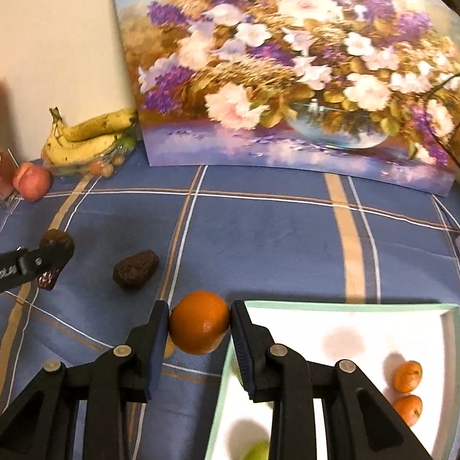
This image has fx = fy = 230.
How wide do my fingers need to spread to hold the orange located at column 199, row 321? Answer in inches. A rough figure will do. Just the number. 1
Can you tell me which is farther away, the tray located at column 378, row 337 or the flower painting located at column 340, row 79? flower painting
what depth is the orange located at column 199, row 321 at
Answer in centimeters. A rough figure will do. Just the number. 10
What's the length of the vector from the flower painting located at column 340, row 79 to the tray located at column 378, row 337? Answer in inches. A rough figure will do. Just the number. 13
